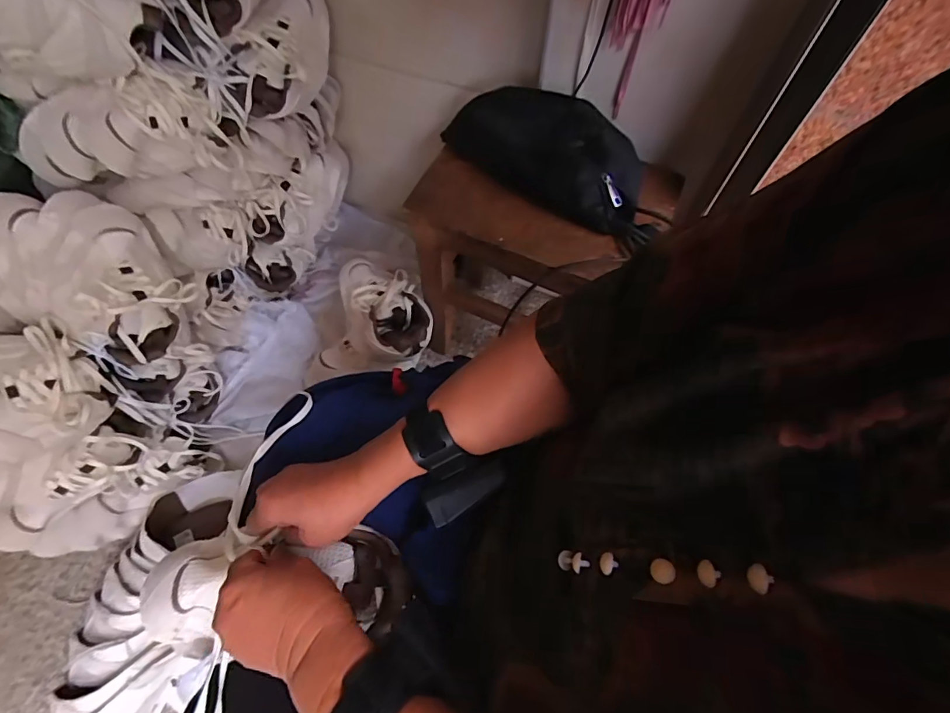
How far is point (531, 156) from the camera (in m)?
0.58
